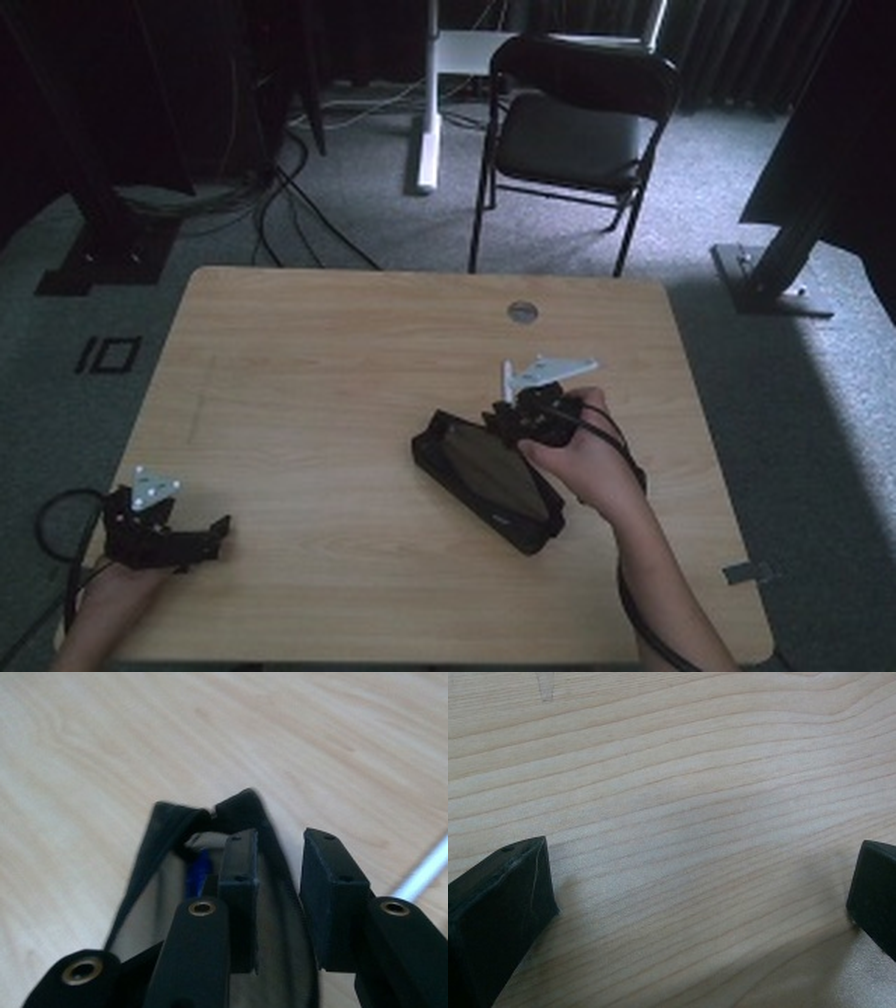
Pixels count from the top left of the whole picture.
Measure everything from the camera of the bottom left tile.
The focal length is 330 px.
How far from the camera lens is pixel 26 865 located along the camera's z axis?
0.824 ft

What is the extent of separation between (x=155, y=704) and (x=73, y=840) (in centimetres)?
16.0

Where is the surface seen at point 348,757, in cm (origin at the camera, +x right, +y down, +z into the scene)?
(10.7, -7.1, 27.3)

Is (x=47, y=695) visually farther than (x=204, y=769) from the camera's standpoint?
Yes

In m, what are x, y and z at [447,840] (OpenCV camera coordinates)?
(0.154, 0.000, 0.214)

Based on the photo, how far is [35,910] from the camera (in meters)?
0.232

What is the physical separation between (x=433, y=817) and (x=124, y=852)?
0.233 metres

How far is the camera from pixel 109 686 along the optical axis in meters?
0.353

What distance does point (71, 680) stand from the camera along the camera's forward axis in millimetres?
365

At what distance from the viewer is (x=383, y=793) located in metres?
0.251

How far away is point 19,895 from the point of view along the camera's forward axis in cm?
23.9

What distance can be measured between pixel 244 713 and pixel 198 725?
0.046 meters

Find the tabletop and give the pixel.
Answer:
(81,776)

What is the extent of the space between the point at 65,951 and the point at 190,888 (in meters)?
0.088

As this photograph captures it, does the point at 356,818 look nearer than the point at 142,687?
Yes

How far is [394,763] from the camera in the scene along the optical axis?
26.5 centimetres

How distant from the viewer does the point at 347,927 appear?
0.238 ft

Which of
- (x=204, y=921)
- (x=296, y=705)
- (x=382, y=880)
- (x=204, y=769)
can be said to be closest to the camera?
(x=204, y=921)
